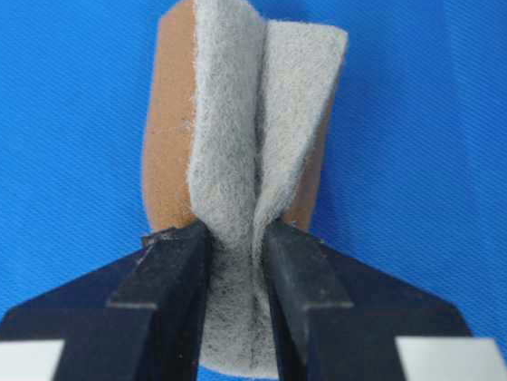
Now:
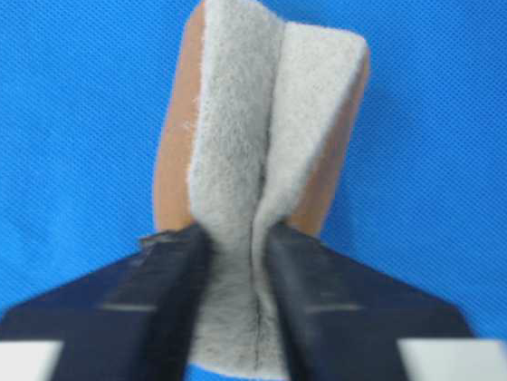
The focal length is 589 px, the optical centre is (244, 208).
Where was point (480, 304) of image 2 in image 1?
hidden
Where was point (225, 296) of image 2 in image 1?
moved
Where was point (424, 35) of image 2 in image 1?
hidden
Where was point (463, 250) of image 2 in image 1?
hidden
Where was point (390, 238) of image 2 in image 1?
hidden
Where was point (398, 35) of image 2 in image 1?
hidden
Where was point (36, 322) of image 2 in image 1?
on the gripper
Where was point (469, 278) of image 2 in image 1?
hidden
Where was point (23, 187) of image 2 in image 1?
out of view
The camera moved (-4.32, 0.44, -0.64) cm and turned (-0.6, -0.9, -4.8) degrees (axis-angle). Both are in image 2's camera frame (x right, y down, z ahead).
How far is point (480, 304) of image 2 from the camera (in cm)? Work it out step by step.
In image 1: hidden, so can't triangulate
Depth: about 19.8 cm
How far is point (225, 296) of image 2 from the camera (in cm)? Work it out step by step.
In image 1: it moved, so can't triangulate
Depth: about 16.0 cm
